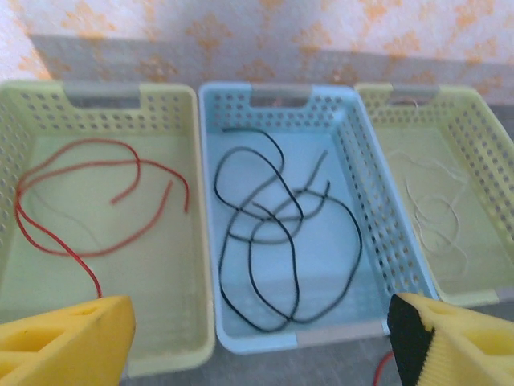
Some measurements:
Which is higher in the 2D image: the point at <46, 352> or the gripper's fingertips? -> The gripper's fingertips
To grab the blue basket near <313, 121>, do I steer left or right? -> Right
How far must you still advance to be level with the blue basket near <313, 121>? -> 38.3 centimeters
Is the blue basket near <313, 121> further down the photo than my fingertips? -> No
